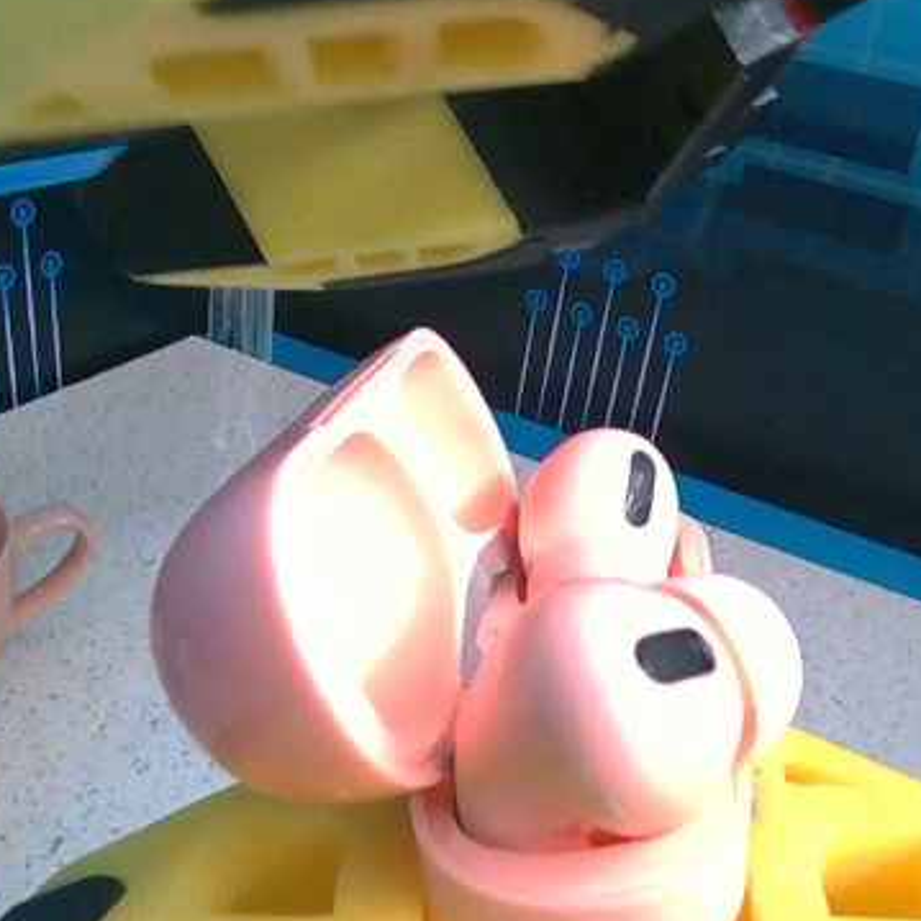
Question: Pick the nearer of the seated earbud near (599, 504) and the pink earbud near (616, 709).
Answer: The pink earbud

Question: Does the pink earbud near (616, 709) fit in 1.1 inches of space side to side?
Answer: Yes

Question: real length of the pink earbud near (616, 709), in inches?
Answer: 0.9 inches

